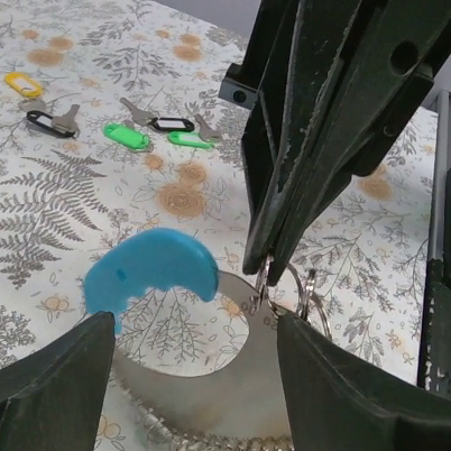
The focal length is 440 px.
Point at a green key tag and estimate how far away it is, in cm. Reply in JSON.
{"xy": [132, 139], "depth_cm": 43.4}
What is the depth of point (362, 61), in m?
0.13
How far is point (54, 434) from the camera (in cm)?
9.0
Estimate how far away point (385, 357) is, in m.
0.34
